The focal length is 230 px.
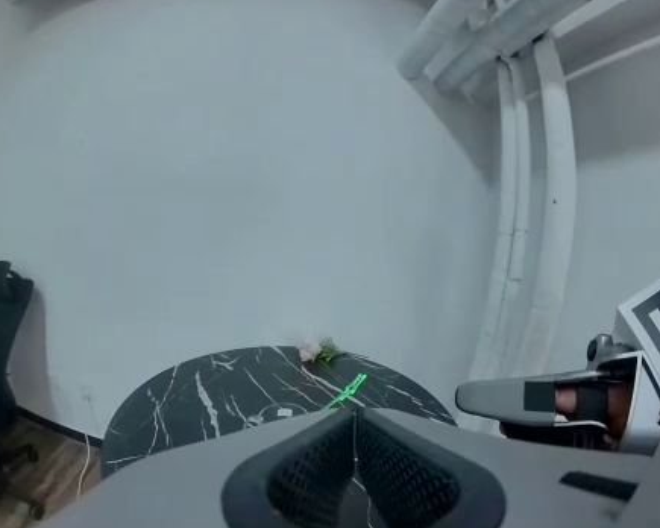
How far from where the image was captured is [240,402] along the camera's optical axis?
1.622 feet

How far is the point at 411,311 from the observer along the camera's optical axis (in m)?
1.011

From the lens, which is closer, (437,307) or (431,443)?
(431,443)

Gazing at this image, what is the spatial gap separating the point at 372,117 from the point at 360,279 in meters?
0.735

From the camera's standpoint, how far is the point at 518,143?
0.665m

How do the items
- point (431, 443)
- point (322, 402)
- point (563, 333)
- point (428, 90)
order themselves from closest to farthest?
point (431, 443) → point (322, 402) → point (563, 333) → point (428, 90)

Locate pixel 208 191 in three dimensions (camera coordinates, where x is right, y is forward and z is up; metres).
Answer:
(-0.474, 0.860, 0.289)

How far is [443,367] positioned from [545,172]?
3.348ft

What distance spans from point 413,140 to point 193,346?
4.361 feet

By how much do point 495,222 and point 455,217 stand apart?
0.299 metres

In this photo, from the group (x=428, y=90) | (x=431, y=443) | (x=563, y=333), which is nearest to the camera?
(x=431, y=443)

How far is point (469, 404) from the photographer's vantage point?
12.8cm

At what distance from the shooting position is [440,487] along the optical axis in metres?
0.042

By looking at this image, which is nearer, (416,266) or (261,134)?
(261,134)

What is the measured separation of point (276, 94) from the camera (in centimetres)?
89.4

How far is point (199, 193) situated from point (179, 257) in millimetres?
258

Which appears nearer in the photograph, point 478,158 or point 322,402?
point 322,402

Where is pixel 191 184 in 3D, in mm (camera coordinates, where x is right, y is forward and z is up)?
(-545, 849, 324)

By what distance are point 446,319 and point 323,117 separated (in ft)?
3.623

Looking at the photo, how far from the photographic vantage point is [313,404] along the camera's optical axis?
0.528 meters

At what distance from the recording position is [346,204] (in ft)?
3.111

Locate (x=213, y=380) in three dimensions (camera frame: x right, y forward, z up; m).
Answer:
(-0.347, 0.583, -0.324)

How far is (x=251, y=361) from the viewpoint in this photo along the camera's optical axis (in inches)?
28.82
